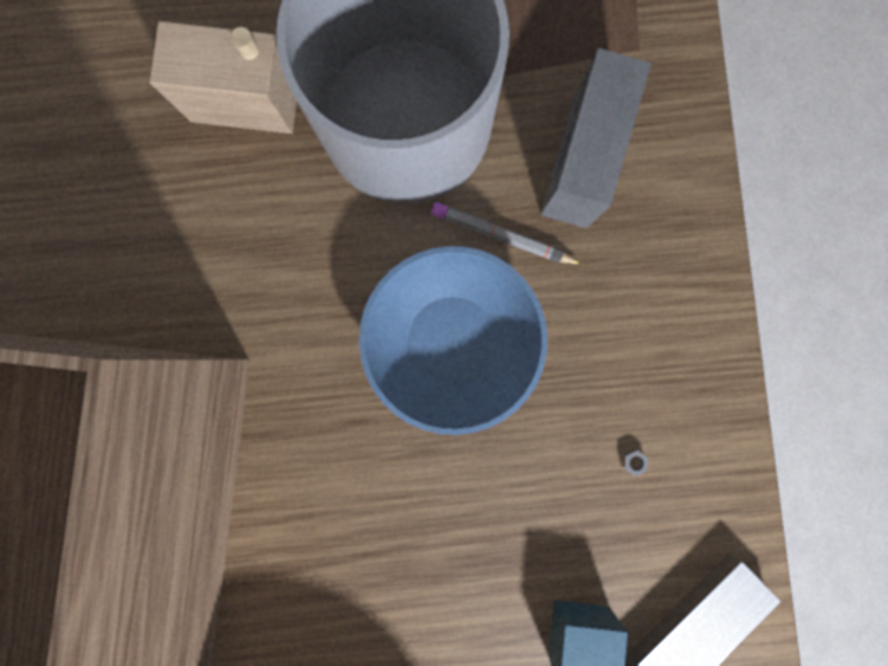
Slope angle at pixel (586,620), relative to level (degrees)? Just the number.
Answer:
89
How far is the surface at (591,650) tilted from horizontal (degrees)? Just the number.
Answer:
0
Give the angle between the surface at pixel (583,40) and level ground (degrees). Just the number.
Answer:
20
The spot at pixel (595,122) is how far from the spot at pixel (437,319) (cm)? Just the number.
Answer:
13.6
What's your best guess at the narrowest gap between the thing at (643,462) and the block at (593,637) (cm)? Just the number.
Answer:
7.7
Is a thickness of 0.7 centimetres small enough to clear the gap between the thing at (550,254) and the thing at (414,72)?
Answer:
No
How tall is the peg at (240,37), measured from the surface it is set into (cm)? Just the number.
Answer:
1.2
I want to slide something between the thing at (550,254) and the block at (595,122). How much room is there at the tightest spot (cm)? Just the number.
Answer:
1.6
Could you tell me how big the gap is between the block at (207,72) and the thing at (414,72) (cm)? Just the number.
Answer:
1.5
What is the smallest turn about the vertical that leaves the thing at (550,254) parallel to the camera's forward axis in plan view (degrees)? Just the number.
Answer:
69
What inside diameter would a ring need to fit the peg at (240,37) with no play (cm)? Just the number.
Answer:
1.0
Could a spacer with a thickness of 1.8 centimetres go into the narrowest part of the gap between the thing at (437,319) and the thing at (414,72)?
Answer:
Yes
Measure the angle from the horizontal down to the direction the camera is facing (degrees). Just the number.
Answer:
87
